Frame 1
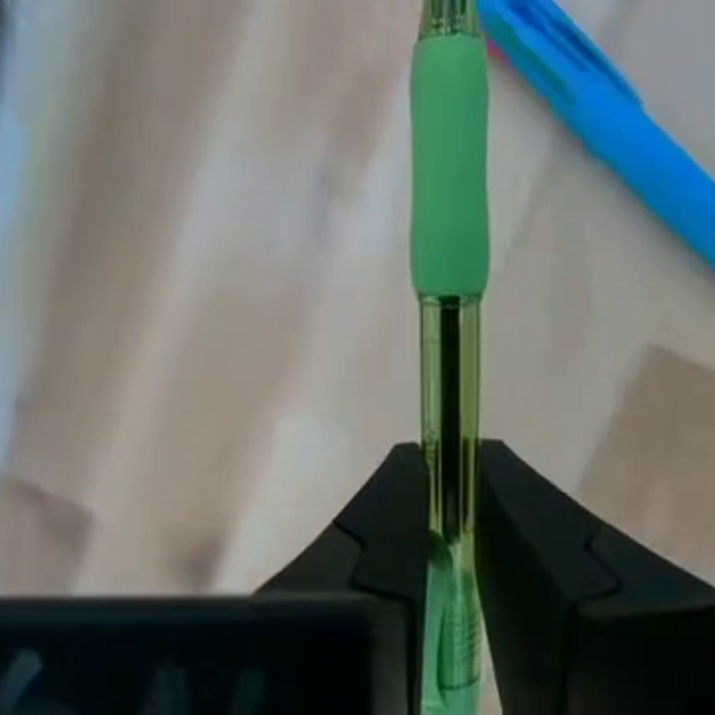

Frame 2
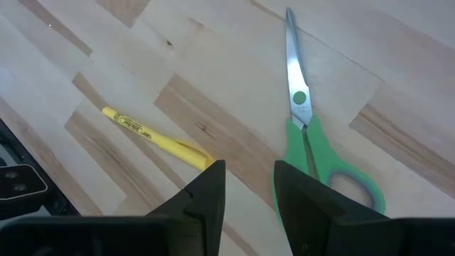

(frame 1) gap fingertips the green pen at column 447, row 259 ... 4.0 centimetres
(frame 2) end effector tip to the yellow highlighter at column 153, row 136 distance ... 13.4 centimetres
